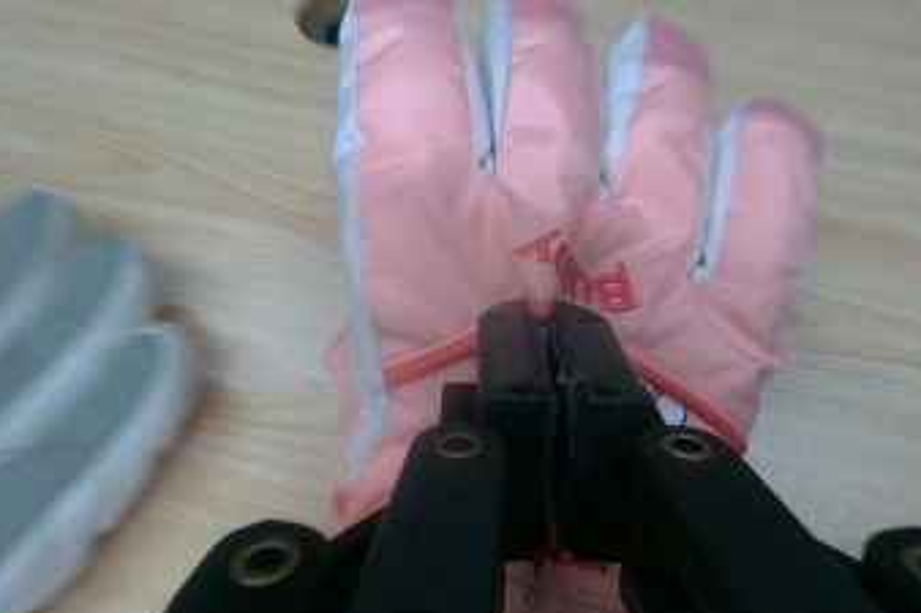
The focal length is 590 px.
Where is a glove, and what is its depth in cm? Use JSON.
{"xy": [47, 382], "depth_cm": 14.9}
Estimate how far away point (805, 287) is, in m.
0.18
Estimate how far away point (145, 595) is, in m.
0.15
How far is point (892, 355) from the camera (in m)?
0.17
